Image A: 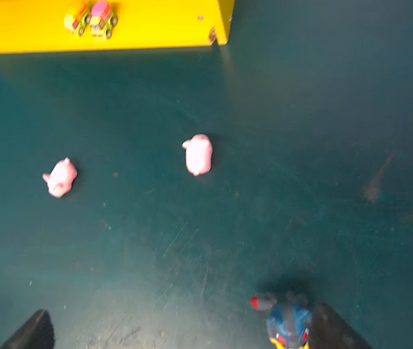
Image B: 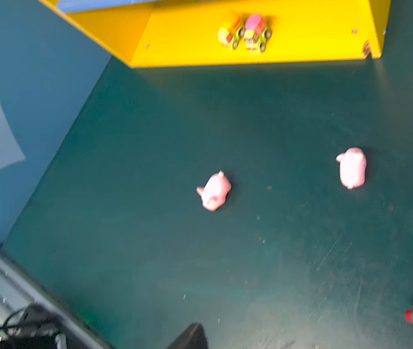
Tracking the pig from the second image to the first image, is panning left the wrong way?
no
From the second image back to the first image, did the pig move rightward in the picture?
no
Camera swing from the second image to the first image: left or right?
right
